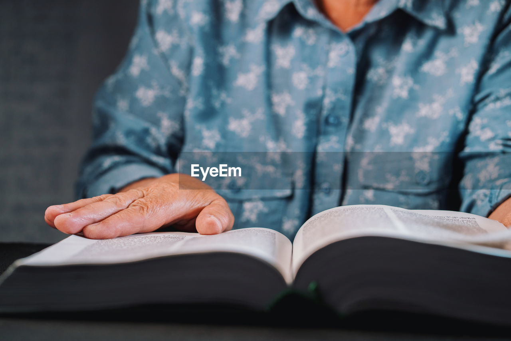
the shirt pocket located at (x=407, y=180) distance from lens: 46.4 centimeters
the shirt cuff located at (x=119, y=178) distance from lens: 42.0 centimeters
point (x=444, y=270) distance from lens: 22.4 centimeters
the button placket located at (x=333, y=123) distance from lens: 46.4 centimeters
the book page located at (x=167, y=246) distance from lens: 25.5 centimeters
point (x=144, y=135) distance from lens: 47.6 centimeters
